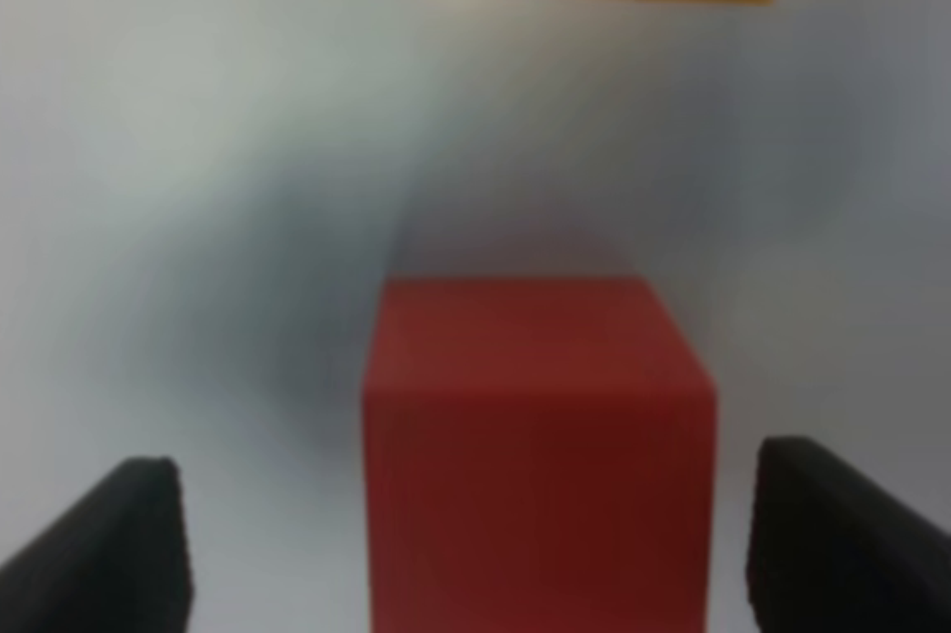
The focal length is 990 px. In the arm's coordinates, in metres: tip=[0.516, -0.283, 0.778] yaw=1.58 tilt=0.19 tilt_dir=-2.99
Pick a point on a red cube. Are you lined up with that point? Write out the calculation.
Red cube: pixel (539, 450)
Spot straight below the gripper: (458, 505)
Error right in the picture ≈ 0.008 m
Error up in the picture ≈ 0.014 m
Picture right, in the arm's axes = (cos(yaw), sin(yaw)) = (cos(1.58), sin(1.58)) = (-0.009, 1.000)
Picture up, in the arm's axes = (-sin(yaw), cos(yaw)) = (-1.000, -0.009)
Move = error right × picture right + error up × picture up = 0.008 × (-0.009, 1.000) + 0.014 × (-1.000, -0.009) = (-0.014, 0.008) m
New position = tip + move = (0.516, -0.283) + (-0.014, 0.008) = (0.502, -0.275) m
Length of the move = √((-0.014)² + 0.008²) = 0.016 m
Lined up (within 0.02 m)? 0.016 < 0.02, so yes
